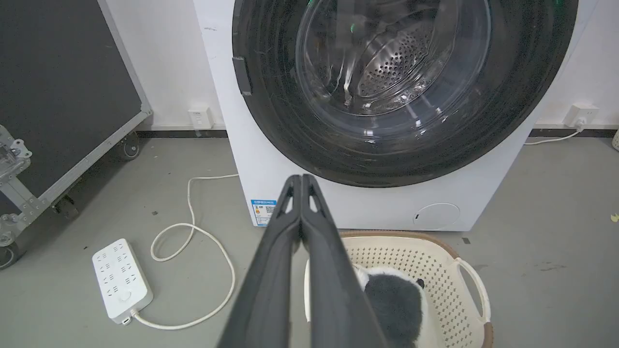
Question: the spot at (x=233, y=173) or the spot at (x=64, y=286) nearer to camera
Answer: the spot at (x=64, y=286)

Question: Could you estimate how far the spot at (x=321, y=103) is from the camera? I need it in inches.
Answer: 18.2 inches

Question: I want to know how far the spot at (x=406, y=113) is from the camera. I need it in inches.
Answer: 18.5 inches

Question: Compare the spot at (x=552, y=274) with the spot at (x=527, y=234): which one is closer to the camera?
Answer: the spot at (x=552, y=274)

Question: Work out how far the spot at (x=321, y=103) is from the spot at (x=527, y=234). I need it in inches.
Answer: 27.7 inches

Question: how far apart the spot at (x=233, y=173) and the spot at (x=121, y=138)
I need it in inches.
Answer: 18.8 inches

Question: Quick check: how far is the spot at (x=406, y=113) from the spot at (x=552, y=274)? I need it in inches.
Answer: 22.3 inches

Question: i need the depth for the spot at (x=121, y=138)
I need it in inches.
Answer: 36.4 inches

